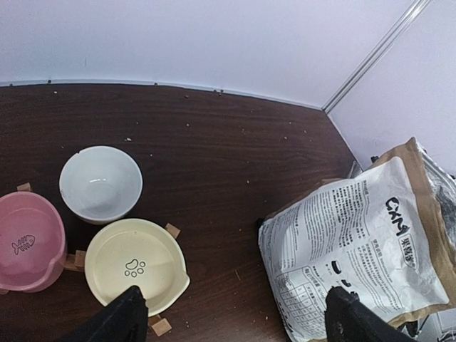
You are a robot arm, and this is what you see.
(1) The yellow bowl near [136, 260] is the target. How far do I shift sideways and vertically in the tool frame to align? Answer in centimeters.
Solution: 13.2 to the left, 13.1 down
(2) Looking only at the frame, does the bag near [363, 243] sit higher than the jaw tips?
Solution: yes
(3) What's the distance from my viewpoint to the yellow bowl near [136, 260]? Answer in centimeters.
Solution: 28.7
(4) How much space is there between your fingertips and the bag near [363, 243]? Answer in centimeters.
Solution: 19.1
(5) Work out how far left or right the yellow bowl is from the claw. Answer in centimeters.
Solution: 13.2 to the left
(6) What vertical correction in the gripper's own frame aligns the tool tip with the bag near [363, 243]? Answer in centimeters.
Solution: 7.0 down
